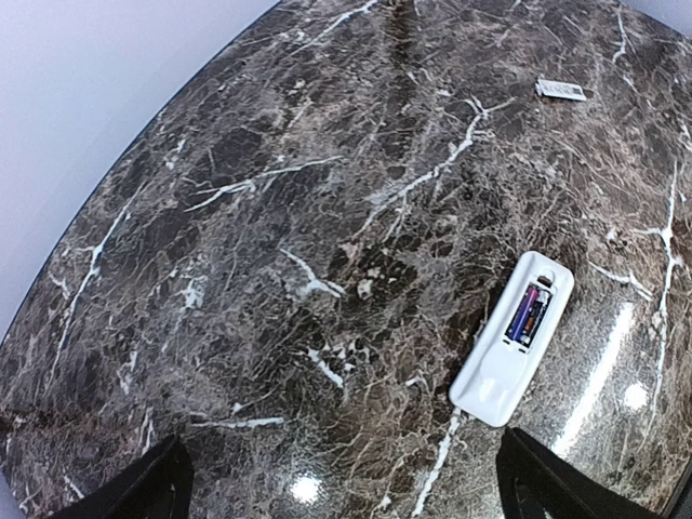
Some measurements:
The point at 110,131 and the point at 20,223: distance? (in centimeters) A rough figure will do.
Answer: 18 centimeters.
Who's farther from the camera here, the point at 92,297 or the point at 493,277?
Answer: The point at 92,297.
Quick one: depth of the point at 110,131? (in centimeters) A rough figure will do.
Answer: 42 centimeters.
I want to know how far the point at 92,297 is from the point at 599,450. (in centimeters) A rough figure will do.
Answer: 51 centimeters.
